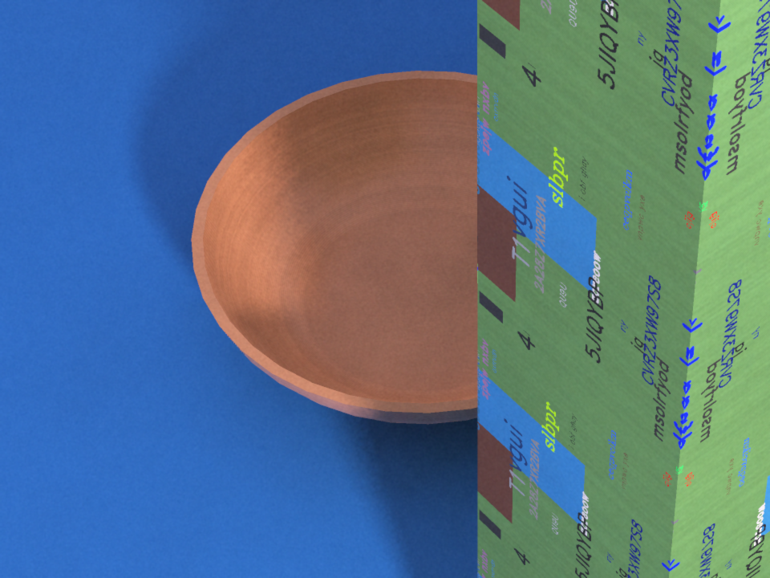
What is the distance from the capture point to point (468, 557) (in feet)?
2.210

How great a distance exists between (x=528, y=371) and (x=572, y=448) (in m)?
0.017

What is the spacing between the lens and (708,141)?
417mm

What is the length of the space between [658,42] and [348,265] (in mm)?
324

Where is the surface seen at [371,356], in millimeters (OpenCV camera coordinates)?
(-3, 18, 712)

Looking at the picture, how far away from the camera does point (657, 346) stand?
463mm

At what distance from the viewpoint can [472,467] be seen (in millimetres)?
692

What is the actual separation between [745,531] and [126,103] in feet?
1.047

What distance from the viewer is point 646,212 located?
1.453 feet

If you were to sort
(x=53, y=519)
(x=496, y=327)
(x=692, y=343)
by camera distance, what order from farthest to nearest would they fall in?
1. (x=53, y=519)
2. (x=496, y=327)
3. (x=692, y=343)

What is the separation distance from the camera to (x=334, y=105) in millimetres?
741

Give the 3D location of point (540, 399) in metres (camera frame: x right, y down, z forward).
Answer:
(0.029, 0.021, 0.509)

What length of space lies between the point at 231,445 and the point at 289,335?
3.5 cm

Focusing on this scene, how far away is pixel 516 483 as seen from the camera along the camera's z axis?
537mm

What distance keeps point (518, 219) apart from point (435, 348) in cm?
23.5

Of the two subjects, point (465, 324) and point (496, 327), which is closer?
point (496, 327)

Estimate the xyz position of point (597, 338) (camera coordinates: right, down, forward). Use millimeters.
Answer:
(37, 9, 479)

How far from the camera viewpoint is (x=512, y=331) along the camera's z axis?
0.504m

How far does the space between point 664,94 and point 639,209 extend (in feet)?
0.097

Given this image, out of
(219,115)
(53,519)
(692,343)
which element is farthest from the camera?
(219,115)

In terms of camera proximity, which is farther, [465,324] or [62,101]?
[62,101]

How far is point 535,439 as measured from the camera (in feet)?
1.705

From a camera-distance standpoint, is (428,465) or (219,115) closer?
(428,465)
